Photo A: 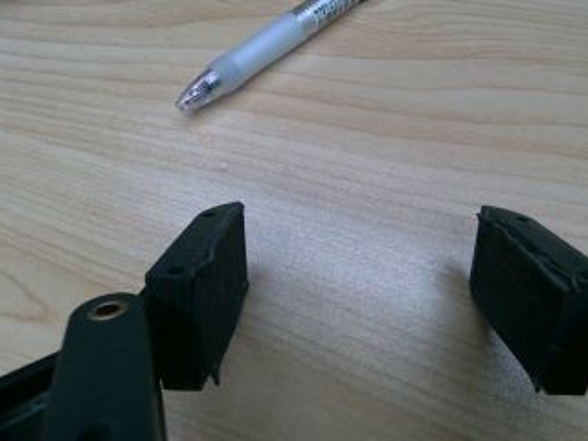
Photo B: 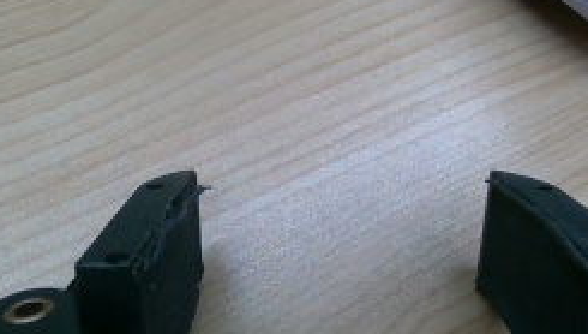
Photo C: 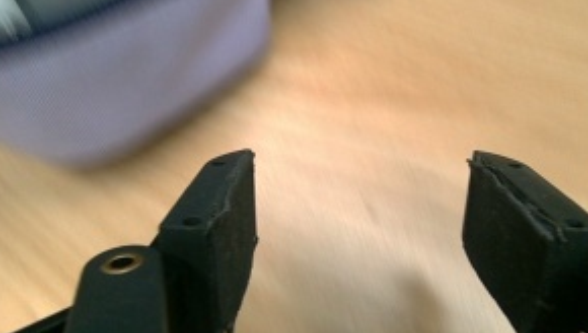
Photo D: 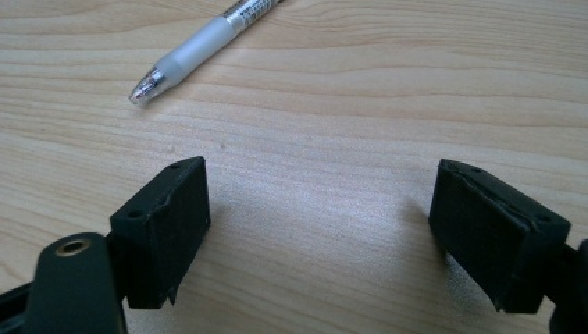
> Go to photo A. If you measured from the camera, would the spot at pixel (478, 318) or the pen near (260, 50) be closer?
The spot at pixel (478, 318), it seems.
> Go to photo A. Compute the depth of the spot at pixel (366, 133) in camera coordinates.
Its depth is about 0.131 meters.
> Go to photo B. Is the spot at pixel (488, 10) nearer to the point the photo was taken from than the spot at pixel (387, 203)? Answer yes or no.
No.
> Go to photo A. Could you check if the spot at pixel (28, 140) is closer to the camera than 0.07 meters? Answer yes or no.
No.
